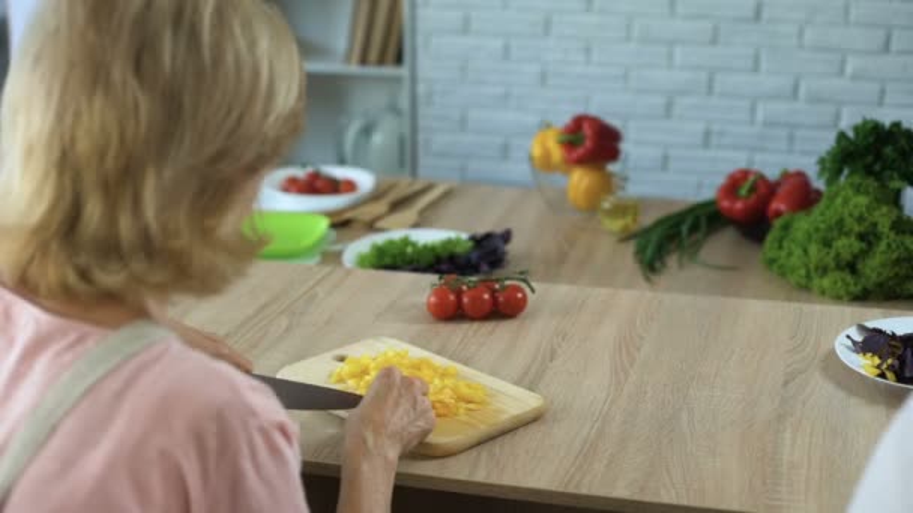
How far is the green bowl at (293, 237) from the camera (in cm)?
262.3
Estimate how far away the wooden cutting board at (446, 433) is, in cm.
159.2
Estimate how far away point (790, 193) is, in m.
2.658
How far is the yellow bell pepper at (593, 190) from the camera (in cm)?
286.3
